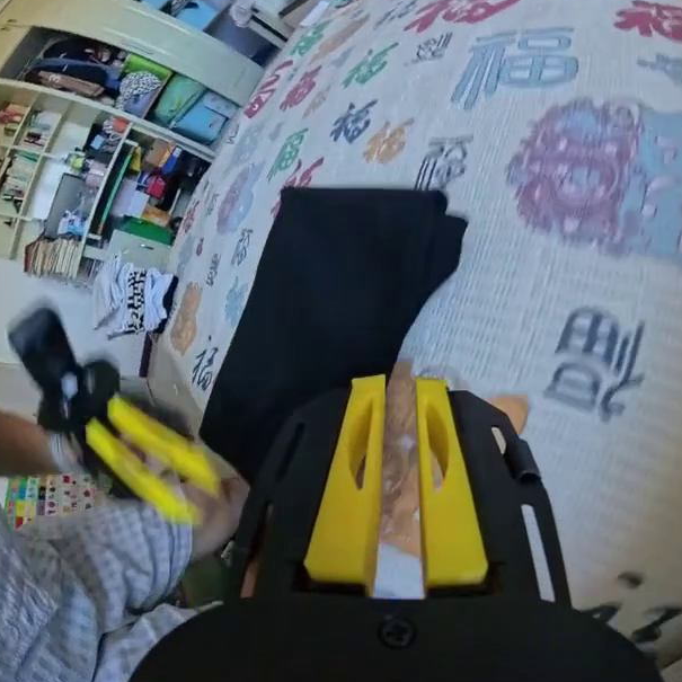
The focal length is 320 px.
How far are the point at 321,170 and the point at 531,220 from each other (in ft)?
1.027

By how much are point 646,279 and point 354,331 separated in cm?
25.4

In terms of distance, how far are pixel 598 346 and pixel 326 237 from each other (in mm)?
307

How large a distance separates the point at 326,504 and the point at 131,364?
133.19 inches

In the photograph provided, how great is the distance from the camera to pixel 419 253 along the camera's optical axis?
0.277 meters

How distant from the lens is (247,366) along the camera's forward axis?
1.477 ft

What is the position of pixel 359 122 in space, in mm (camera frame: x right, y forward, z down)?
(13, 396, -308)

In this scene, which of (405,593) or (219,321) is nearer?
(405,593)

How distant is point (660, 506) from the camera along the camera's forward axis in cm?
11.1

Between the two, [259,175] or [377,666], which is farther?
[259,175]

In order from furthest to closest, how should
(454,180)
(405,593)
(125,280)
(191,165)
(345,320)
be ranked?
(191,165), (125,280), (345,320), (454,180), (405,593)

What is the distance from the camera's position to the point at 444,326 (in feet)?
0.813

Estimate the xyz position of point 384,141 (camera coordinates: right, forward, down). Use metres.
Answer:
(0.044, 0.348, -0.244)

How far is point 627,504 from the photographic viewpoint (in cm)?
12.7

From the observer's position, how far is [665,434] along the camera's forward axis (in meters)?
0.122

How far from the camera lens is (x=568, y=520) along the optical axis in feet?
0.495

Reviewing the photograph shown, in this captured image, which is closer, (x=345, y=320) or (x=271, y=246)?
(x=345, y=320)

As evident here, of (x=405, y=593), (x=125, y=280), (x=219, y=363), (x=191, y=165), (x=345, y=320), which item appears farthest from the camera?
(x=191, y=165)

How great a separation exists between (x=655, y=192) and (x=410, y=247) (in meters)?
0.213

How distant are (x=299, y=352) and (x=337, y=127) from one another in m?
0.339

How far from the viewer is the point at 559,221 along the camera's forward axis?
193 millimetres

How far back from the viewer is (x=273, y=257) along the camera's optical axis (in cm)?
45.5

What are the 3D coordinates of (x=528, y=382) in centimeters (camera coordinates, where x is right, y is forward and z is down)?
(12.9, 19.2, 2.6)
